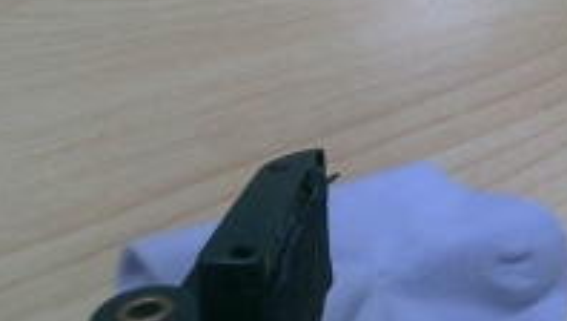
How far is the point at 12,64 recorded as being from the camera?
0.232 metres

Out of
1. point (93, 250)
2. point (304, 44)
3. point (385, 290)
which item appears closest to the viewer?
point (385, 290)

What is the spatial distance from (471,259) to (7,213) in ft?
0.431

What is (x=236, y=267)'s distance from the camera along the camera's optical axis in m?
0.073

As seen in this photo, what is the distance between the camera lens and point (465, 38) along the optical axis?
0.738 ft

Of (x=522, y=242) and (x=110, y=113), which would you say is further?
(x=110, y=113)

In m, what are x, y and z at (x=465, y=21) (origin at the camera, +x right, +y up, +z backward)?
(0.069, 0.053, -0.230)

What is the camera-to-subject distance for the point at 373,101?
21.0 centimetres

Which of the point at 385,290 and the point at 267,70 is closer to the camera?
the point at 385,290

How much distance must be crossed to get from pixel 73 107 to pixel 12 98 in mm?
20

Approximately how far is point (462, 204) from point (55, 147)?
126mm

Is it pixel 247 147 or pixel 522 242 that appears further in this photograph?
pixel 247 147

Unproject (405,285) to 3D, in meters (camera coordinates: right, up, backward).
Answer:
(0.031, -0.032, -0.156)

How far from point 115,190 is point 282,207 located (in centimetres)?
12.2

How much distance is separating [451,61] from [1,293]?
0.155 meters

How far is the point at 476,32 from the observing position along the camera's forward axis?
226mm

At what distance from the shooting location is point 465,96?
0.208m

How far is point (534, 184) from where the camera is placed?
18.4 cm

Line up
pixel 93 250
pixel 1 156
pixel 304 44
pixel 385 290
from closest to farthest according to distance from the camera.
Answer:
pixel 385 290, pixel 93 250, pixel 1 156, pixel 304 44

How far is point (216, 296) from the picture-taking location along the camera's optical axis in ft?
0.244

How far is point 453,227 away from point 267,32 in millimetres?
107

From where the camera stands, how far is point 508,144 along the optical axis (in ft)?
0.637

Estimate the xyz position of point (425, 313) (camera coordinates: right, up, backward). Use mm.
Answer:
(36, -39, -156)
